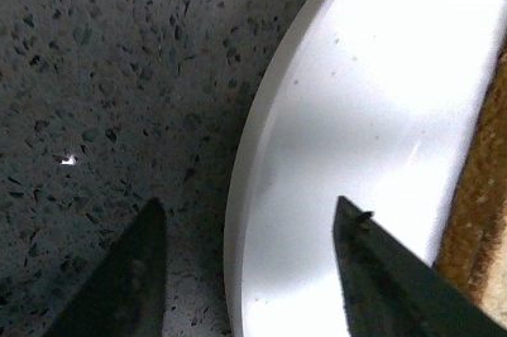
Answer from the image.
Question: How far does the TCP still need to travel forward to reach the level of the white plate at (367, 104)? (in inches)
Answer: 1.2 in

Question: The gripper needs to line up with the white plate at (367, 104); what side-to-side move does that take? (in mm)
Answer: Right by 32 mm

